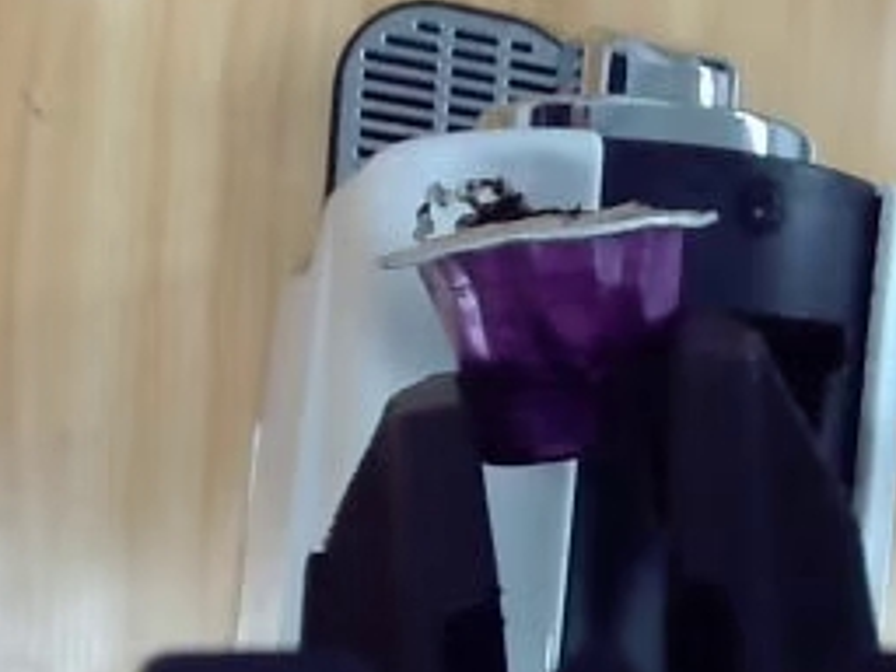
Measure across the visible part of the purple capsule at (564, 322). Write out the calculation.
Actual size ≈ 2.6 cm
Opposite edges: (544, 214), (587, 445)
Apparent size = √((587 − 544)² + (445 − 214)²) = 235 px
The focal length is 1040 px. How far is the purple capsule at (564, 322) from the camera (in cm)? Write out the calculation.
Distance = focal length × actual size / apparent size = 1040 × 2.6 / 235 = 11.5 cm
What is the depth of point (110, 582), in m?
0.327
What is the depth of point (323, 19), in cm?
33.7
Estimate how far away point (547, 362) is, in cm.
11.4
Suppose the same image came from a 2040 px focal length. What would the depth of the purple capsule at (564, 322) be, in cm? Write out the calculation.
Distance = focal length × actual size / apparent size = 2040 × 2.6 / 235 = 22.6 cm
